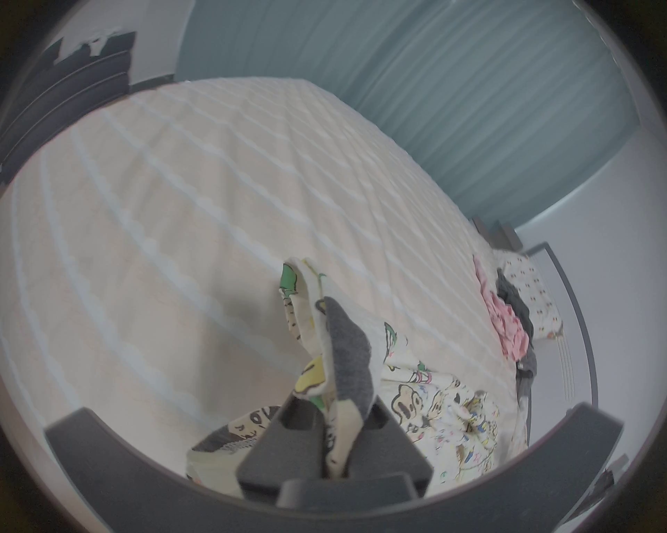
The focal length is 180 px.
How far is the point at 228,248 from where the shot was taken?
169mm

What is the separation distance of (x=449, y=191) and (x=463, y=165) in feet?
0.793

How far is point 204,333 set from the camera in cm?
12.6

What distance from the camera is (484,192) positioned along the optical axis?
110.0 cm

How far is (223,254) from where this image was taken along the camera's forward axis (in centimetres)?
16.4

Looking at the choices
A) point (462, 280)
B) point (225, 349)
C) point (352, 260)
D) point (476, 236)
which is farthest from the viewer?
point (476, 236)

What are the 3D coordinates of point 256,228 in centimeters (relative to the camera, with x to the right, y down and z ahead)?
(-8.8, -4.4, 19.6)

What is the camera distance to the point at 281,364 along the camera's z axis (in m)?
0.149

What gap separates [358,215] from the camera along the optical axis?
1.029 feet

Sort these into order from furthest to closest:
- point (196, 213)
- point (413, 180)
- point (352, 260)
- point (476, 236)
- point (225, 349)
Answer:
1. point (476, 236)
2. point (413, 180)
3. point (352, 260)
4. point (196, 213)
5. point (225, 349)

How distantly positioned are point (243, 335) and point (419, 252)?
37.4cm

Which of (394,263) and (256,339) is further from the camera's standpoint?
(394,263)

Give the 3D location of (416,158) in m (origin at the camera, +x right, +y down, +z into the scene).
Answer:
(0.596, -0.774, 1.103)

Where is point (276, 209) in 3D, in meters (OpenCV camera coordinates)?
(-0.074, -0.075, 0.223)

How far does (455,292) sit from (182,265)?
0.539 metres

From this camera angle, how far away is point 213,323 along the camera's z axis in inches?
5.25

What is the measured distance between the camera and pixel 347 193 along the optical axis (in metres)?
0.329

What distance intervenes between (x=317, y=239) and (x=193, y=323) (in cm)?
17.1

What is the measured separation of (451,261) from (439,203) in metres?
0.386

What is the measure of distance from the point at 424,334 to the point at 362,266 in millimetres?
159

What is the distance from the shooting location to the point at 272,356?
14.8 cm

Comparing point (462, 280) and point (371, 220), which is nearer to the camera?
point (371, 220)

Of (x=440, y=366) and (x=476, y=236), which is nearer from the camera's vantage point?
(x=440, y=366)
